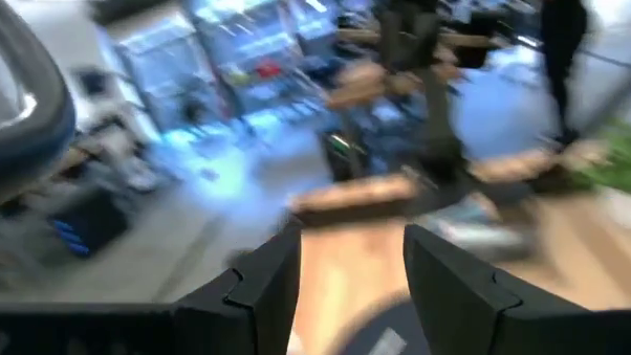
How far is the spot at pixel column 197, row 71 from where the picture was taken?
Answer:
4.5 m
Estimate depth: the spot at pixel column 291, row 283.
Answer:
0.1 m
The spot at pixel column 79, row 235 and the spot at pixel column 34, row 322: which is further from the camera?
Answer:
the spot at pixel column 79, row 235
Please report the distance between the lens and the spot at pixel column 84, row 231.
Answer:
2.9 m
